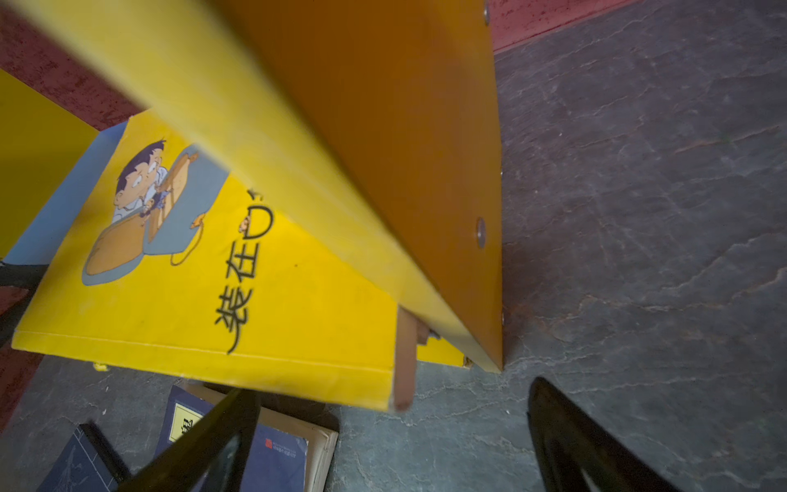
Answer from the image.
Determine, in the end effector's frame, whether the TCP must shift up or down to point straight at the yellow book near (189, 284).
up
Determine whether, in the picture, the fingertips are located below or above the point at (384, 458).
above
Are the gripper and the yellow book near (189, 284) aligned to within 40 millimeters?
no
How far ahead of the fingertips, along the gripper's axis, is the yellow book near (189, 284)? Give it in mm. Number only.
29
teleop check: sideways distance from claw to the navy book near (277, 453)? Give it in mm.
left by 81
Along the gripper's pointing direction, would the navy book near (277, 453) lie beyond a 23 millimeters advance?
yes
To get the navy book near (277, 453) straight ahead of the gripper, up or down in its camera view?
down
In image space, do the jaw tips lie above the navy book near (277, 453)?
yes
